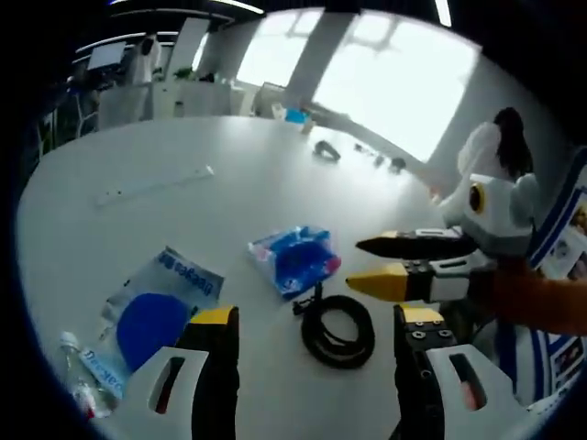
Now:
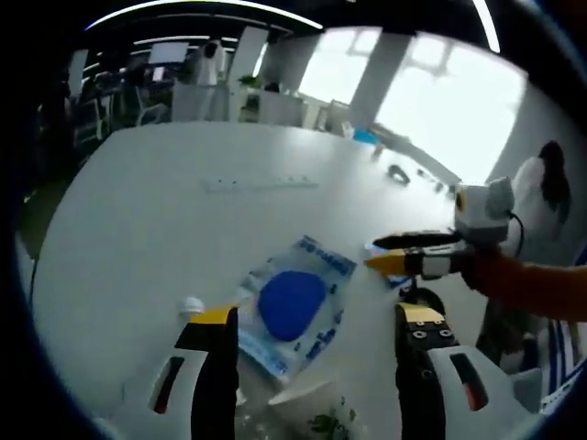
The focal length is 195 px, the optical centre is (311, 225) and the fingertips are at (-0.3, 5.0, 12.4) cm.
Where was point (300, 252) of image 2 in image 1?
[158, 269]
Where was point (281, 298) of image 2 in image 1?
[139, 327]
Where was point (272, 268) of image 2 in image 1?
[130, 291]
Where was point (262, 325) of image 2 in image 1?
[121, 359]
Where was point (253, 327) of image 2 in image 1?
[114, 360]
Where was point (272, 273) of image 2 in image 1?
[130, 298]
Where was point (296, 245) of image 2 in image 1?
[155, 260]
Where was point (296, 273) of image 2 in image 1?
[153, 296]
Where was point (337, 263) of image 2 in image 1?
[199, 279]
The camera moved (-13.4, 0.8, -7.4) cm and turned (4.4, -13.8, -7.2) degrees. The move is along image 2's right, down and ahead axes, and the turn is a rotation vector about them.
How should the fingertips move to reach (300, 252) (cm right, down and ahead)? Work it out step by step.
Match in image 1: (158, 269)
Lens distortion: too large to triangulate
Estimated depth ≈ 30.0 cm
Right of the camera = (x − centre x) × depth / focal length = (300 − 311) × 30.0 / 195 = -1.7 cm
Down from the camera = (y − centre y) × depth / focal length = (252 − 225) × 30.0 / 195 = 4.2 cm
From the fingertips = (right, down, depth) − fingertips = (-1.7, 4.2, 30.0) − (-0.3, 5.0, 12.4) = (-1.4, -0.8, 17.6) cm
Would the fingertips close on that exact spot? no
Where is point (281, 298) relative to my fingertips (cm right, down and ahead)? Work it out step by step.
Match in image 1: (139, 327)
Lens distortion: too large to triangulate
Estimated depth ≈ 23.4 cm
Right of the camera ≈ -3.8 cm
Down from the camera ≈ 9.3 cm
From the fingertips = (right, down, depth) − fingertips = (-3.8, 9.3, 23.4) − (-0.3, 5.0, 12.4) = (-3.5, 4.3, 11.0) cm
Would the fingertips close on that exact spot? no
